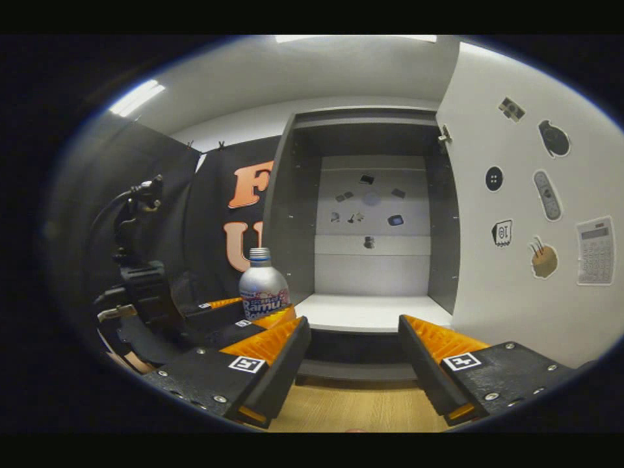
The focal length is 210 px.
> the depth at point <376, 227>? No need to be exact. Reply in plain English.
Estimated at 25 inches.
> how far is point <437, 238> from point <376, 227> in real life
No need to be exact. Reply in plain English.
roughly 8 inches
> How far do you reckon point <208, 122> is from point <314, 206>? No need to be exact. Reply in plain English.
That's roughly 86 inches.
